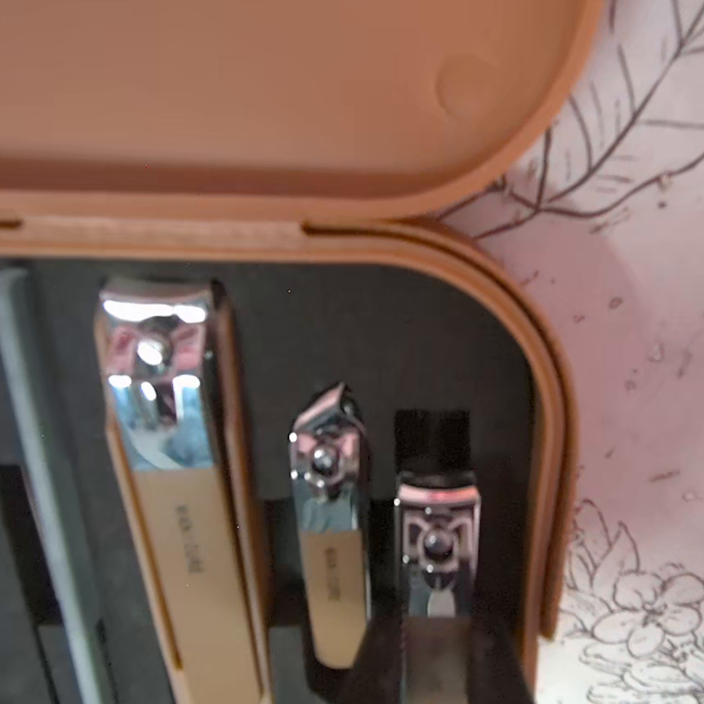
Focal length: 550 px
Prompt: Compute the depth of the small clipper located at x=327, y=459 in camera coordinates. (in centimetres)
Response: 8.5 cm

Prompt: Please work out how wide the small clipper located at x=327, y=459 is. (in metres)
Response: 0.011 m

